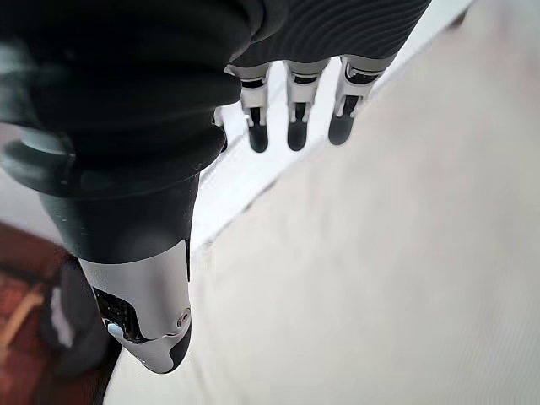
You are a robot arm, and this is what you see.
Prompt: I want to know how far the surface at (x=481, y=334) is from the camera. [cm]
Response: 20.9

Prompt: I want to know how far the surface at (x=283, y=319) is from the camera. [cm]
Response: 33.7

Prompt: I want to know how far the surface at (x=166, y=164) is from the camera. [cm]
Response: 5.4

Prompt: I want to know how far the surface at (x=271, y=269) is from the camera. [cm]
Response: 37.5

